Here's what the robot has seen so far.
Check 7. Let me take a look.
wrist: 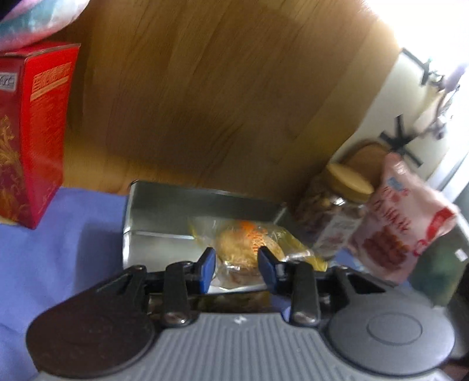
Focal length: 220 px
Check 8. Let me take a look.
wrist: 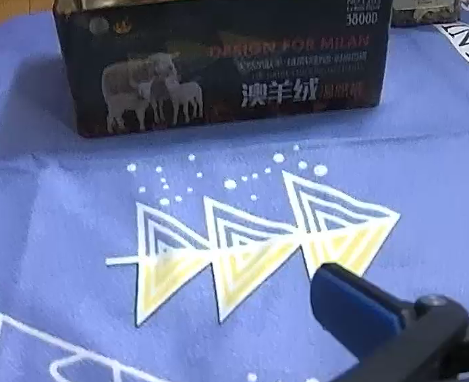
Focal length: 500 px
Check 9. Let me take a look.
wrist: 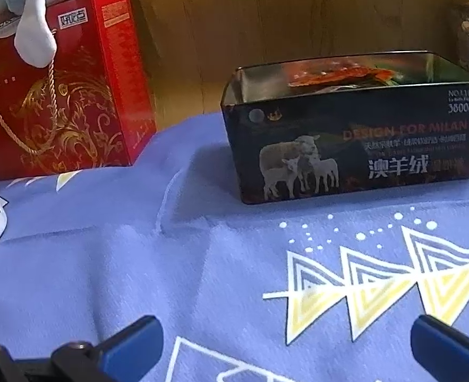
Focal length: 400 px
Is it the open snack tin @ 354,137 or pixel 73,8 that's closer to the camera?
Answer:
The open snack tin @ 354,137.
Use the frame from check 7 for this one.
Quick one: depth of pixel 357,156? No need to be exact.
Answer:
0.36 m.
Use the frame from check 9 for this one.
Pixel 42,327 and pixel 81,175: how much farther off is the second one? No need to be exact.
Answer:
0.17 m.
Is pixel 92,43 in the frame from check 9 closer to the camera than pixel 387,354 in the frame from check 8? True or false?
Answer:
False.
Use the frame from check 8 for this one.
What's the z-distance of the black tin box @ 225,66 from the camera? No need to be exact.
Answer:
0.29 m.
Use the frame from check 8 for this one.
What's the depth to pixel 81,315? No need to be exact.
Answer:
0.21 m.
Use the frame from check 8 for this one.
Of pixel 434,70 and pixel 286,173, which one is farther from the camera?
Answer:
Pixel 434,70.
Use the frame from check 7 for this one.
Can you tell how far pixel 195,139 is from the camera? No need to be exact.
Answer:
0.29 m.
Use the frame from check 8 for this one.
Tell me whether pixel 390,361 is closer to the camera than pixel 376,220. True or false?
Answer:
True.
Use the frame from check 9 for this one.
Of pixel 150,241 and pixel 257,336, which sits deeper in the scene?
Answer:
Pixel 150,241.
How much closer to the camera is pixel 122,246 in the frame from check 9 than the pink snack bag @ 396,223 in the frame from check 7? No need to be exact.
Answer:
0.06 m.
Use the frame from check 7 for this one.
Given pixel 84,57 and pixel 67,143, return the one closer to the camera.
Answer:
Pixel 84,57.
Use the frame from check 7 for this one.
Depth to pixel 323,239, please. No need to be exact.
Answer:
0.34 m.
